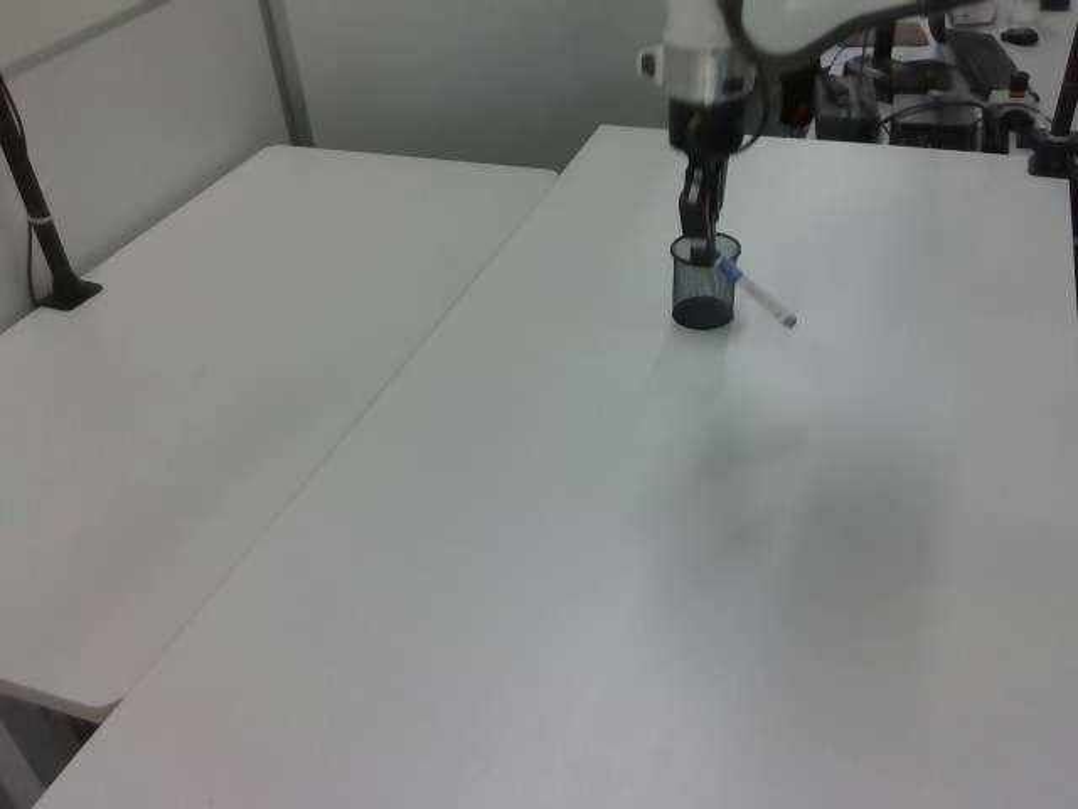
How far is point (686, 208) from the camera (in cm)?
101.7
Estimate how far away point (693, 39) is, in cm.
94.5
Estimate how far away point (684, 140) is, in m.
1.01
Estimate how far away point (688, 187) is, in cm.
104.7
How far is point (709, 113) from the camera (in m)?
0.98
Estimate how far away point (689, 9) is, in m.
0.93
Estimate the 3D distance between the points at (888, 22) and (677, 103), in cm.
23.8
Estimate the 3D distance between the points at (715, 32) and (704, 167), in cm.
12.9
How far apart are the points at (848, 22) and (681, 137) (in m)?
0.22
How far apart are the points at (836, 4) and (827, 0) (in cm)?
0.7
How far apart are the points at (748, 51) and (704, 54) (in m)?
0.09
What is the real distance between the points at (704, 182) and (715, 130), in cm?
5.2
